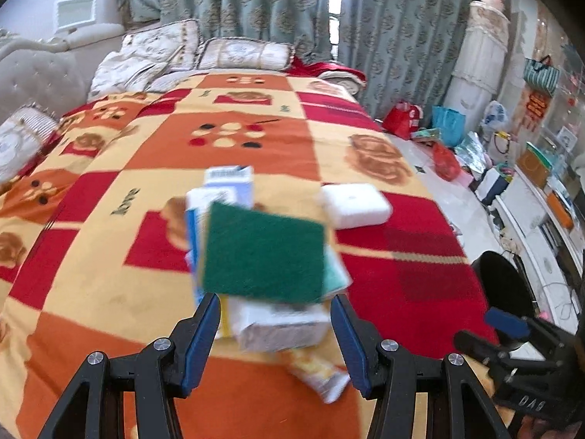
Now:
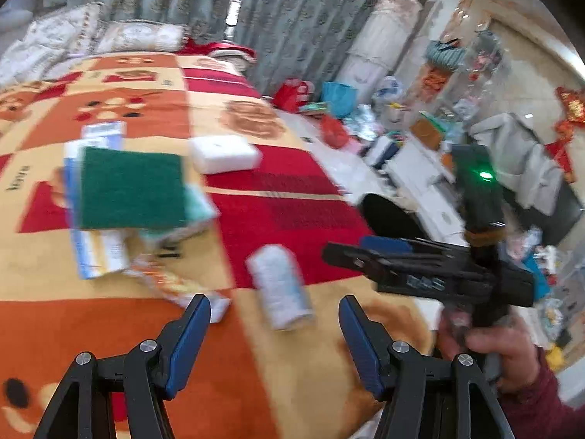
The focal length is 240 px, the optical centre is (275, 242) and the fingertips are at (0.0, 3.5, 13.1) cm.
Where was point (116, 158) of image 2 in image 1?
[252, 221]
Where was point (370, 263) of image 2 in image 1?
[495, 365]
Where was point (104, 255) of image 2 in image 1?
[227, 316]
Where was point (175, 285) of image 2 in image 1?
[303, 363]
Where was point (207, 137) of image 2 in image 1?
[339, 186]
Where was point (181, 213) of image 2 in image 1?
[319, 286]
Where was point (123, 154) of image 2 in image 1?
[261, 217]
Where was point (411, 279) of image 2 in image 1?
[525, 398]
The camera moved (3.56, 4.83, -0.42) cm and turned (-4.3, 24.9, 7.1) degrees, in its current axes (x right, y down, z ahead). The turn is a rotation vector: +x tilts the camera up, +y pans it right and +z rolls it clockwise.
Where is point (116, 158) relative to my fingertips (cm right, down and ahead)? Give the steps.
In image 1: (252, 221)
Lens distortion: too large to triangulate
Depth ≈ 15.2 cm
Right of the camera ≈ -12.7 cm
Down from the camera ≈ -6.6 cm
Offset = (right, down, depth) - fingertips = (-12.7, -6.6, 15.2) - (0.0, 3.5, 13.1) = (-12.7, -10.1, 2.1) cm
Between the fingers? no
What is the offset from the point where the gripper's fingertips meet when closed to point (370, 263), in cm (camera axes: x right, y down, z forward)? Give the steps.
In image 1: (495, 365)
Lens distortion: too large to triangulate
Depth ≈ 15.1 cm
Right of the camera ≈ 6.4 cm
Down from the camera ≈ 1.4 cm
Offset = (right, down, depth) - fingertips = (6.4, 1.4, 15.1) - (0.0, 3.5, 13.1) = (6.4, -2.1, 2.0) cm
Between the fingers? no
